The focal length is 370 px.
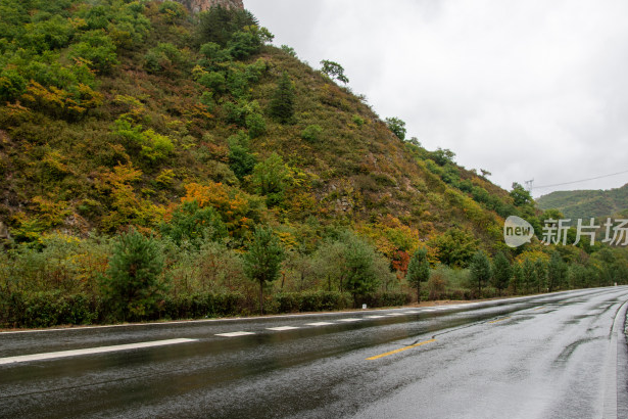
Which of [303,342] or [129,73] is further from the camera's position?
[129,73]

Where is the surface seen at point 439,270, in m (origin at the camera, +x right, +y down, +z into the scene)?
(12.91, 6.28, 37.32)

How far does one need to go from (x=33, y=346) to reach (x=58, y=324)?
4.42m

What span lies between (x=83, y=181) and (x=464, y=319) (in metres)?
30.6

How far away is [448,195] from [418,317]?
5418 cm

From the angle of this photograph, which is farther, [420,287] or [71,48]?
[71,48]

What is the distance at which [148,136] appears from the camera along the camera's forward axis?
124 ft

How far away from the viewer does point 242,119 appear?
5473 centimetres

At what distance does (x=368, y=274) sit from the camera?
2138cm

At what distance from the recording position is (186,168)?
3916cm

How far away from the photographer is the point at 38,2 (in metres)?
53.6

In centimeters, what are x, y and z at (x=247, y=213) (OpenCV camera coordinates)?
(-602, 40, 3406)

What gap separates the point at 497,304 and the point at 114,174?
107ft

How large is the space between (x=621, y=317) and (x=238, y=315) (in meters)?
17.1

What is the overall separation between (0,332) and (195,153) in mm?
35699

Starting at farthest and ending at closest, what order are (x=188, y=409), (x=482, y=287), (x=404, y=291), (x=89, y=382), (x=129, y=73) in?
1. (x=129, y=73)
2. (x=482, y=287)
3. (x=404, y=291)
4. (x=89, y=382)
5. (x=188, y=409)

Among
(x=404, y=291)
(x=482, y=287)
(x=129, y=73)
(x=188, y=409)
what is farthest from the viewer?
(x=129, y=73)

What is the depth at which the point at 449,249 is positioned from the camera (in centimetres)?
4615

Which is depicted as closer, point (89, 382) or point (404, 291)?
point (89, 382)

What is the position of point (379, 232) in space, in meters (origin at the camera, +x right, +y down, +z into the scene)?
(7.51, 2.70, 41.98)

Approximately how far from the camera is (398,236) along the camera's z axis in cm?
4218

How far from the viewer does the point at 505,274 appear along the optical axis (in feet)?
128

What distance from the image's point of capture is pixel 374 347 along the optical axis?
24.2 ft
